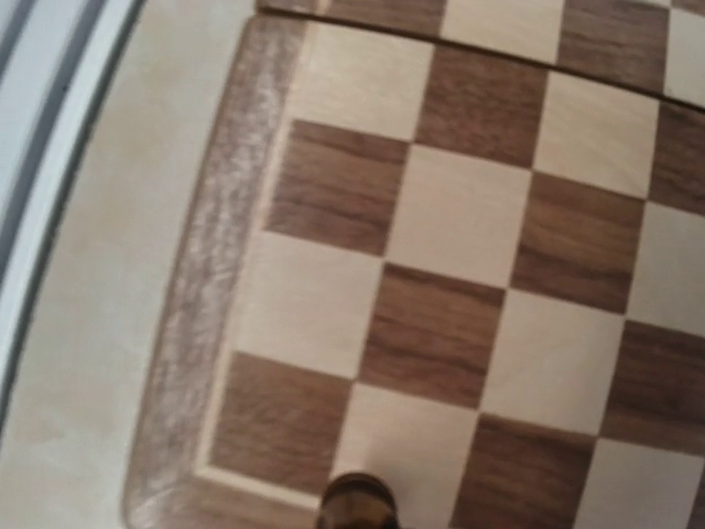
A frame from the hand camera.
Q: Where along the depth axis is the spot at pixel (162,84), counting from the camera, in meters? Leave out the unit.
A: 0.170
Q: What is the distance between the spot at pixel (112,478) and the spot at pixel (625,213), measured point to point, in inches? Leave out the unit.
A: 6.5
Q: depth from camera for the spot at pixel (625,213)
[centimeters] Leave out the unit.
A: 13.1
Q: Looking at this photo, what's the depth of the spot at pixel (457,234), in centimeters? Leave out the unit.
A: 13.4
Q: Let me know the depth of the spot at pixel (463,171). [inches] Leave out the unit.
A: 5.3
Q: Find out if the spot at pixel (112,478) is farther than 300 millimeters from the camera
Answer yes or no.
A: No.
